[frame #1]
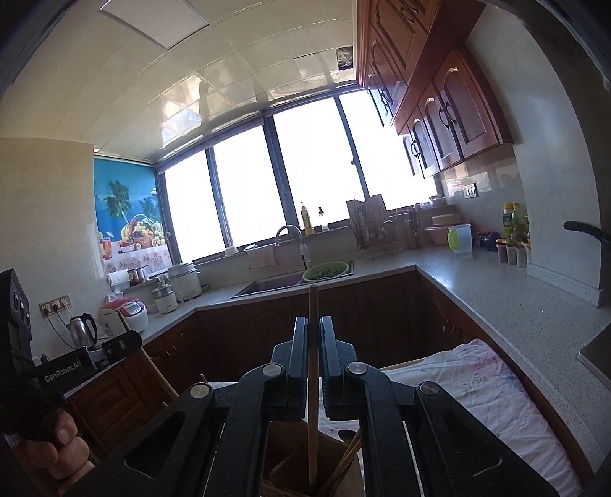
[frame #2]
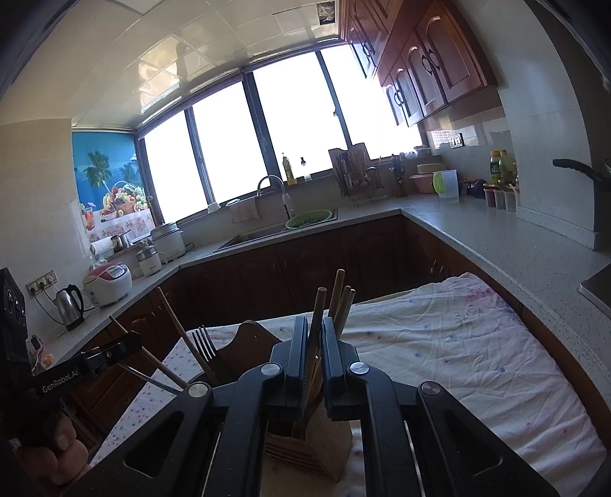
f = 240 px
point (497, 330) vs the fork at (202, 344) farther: point (497, 330)
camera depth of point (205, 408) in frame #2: 56 mm
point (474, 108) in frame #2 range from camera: 733 mm
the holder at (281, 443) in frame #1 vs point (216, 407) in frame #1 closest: point (216, 407) in frame #1
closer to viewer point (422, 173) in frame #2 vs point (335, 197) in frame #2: point (422, 173) in frame #2
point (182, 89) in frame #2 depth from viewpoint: 1550 mm
